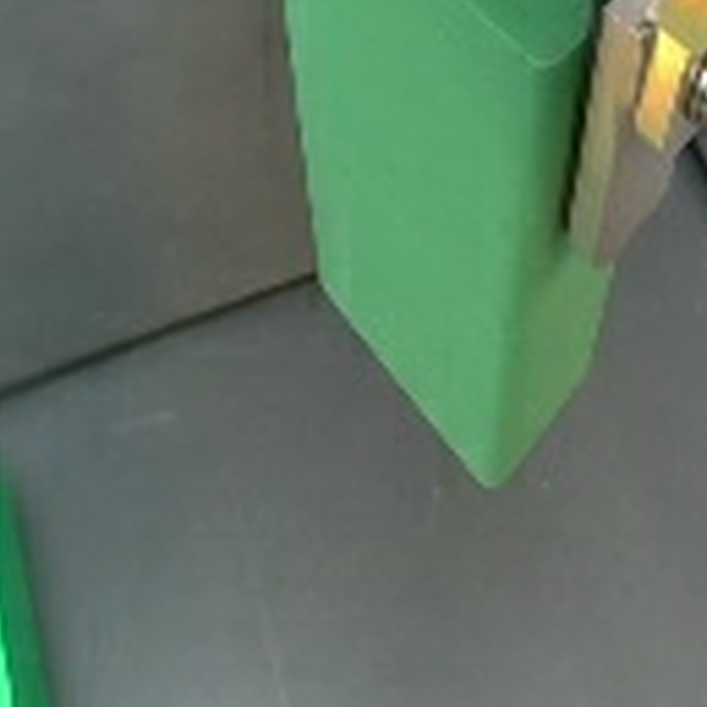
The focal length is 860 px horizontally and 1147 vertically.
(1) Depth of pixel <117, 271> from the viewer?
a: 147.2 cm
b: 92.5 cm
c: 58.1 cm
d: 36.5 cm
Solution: d
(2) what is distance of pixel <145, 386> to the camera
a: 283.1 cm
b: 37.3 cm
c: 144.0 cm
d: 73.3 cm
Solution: b
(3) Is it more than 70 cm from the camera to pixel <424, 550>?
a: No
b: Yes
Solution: a
